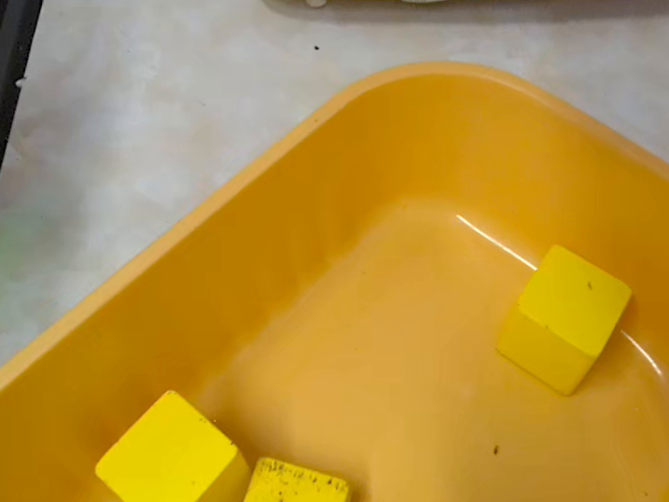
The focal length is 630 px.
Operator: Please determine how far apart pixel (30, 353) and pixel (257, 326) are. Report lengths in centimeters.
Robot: 7.9 cm.
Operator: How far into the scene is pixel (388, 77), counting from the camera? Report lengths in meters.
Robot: 0.207 m.
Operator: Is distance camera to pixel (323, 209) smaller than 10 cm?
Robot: No.
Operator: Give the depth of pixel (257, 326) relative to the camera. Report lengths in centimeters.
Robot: 22.4 cm.
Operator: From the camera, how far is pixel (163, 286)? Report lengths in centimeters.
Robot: 18.1 cm.
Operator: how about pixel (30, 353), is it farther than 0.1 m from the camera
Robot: Yes.
